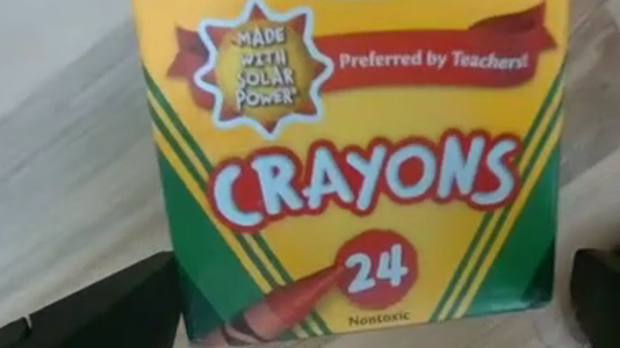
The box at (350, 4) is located 2.1 inches from the end effector's fingertips.
